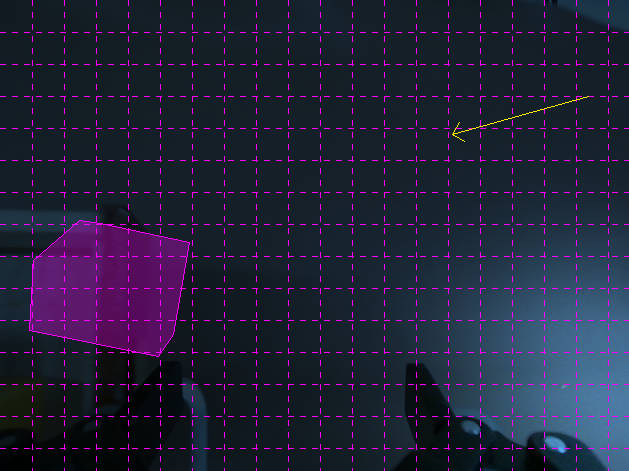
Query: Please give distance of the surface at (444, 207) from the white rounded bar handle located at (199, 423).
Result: It's about 321 mm.
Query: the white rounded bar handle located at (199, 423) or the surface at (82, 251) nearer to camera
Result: It looks like the surface at (82, 251) is nearer.
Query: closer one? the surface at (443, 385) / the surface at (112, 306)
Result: Pretty sure it's the surface at (112, 306).
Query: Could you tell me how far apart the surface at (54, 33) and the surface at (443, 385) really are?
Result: 499 mm
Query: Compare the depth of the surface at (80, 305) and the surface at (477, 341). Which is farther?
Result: That would be the surface at (477, 341).
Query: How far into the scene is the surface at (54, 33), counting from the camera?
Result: Looks like 346 mm.
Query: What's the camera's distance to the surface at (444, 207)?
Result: Close to 415 mm.
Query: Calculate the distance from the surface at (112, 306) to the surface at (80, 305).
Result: Best guess: 72 mm.
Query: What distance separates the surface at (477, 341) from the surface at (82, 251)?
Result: Approximately 368 mm.
